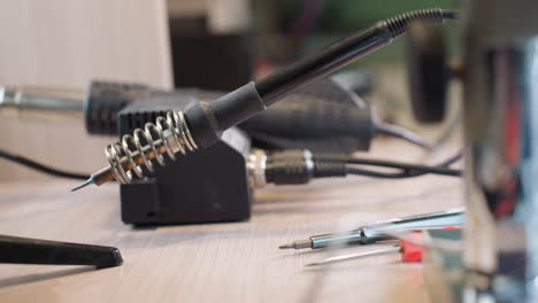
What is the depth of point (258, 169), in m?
0.39
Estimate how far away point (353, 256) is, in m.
0.30
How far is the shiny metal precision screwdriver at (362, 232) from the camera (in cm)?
31.0
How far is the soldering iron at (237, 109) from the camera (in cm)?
29.7
